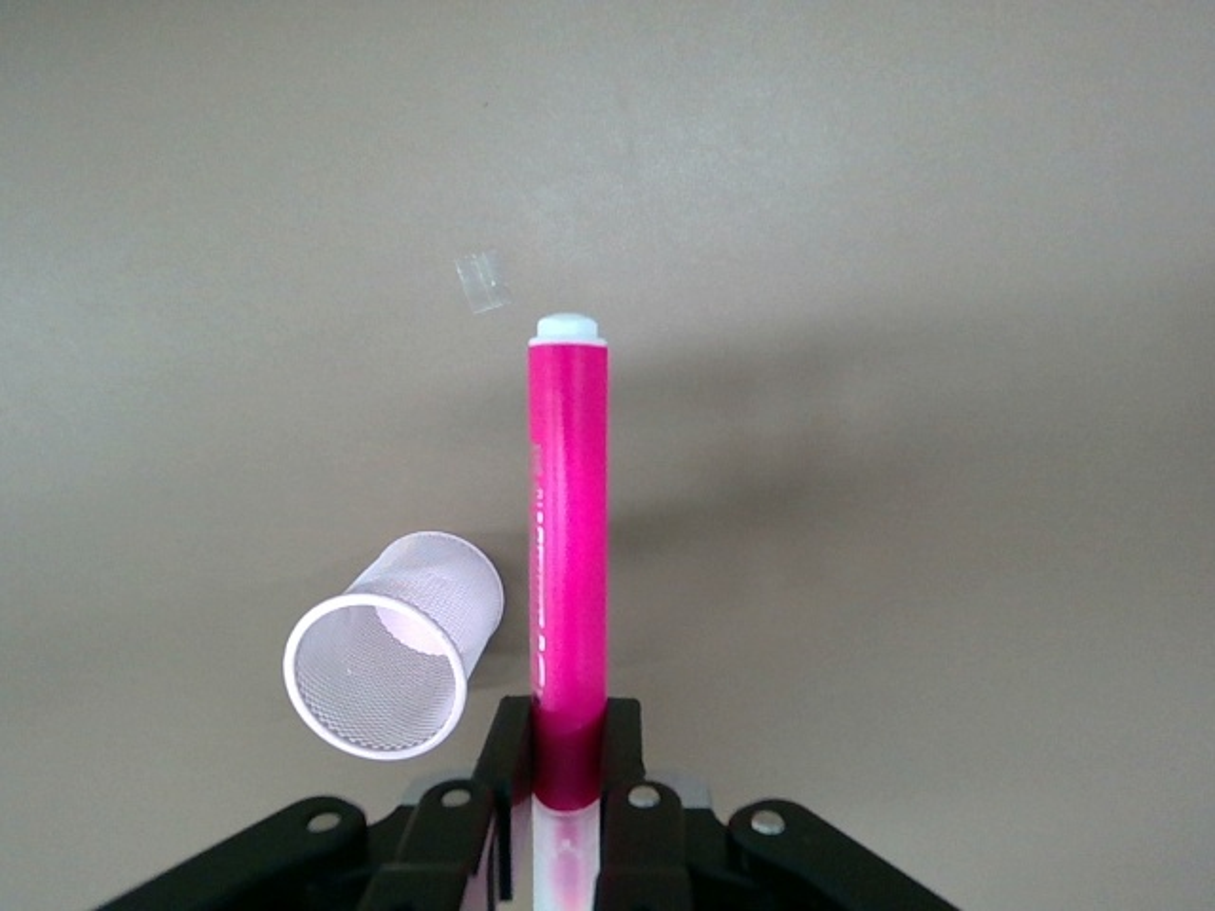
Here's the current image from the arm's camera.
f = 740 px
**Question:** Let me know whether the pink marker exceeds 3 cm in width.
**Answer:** No

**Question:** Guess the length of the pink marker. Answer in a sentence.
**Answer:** I'd guess 9.6 cm.

